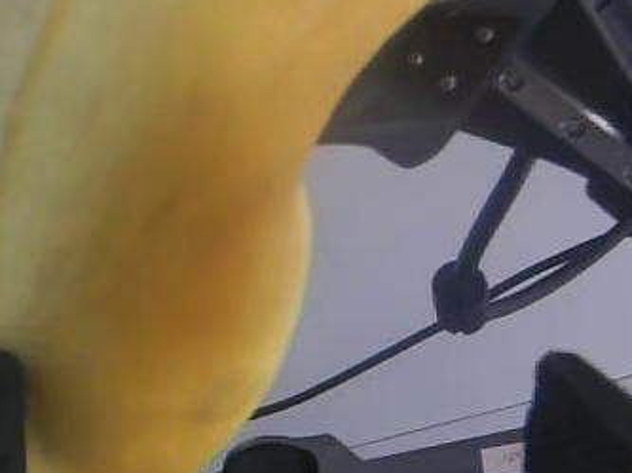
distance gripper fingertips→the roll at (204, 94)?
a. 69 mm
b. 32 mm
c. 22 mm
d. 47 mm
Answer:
d
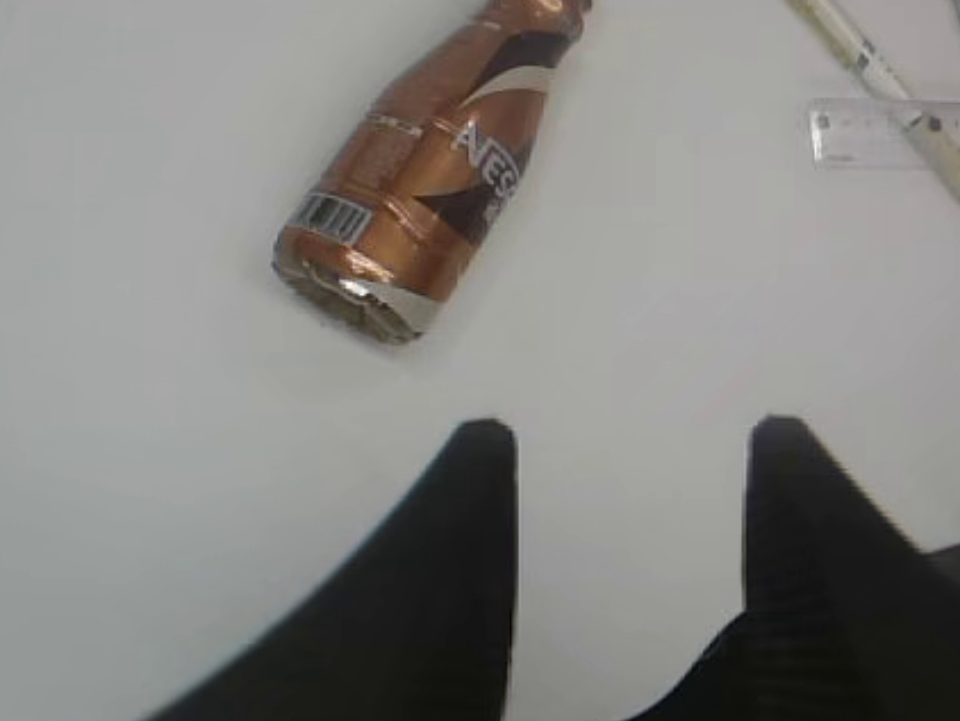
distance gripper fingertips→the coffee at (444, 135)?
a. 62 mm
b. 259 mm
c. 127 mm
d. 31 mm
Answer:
b
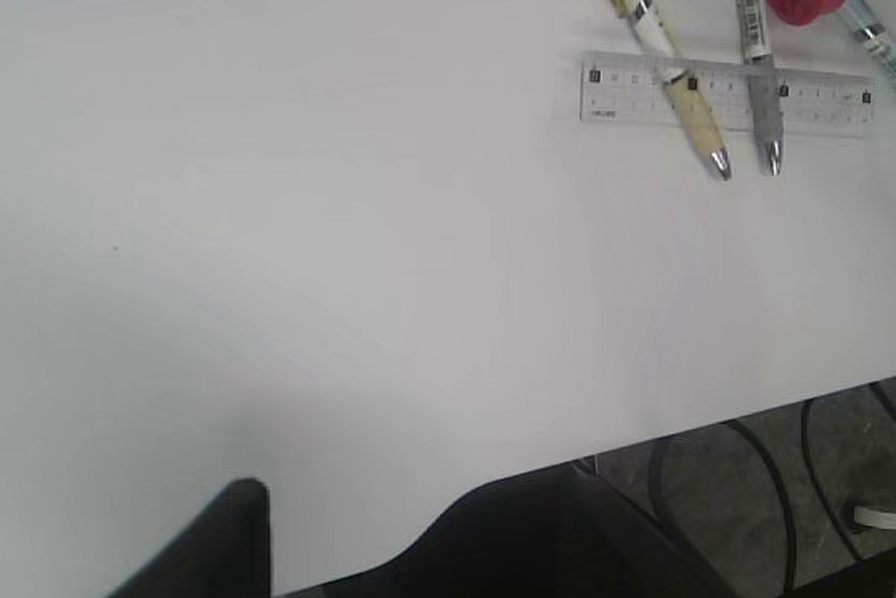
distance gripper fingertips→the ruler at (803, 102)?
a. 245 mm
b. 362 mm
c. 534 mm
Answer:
b
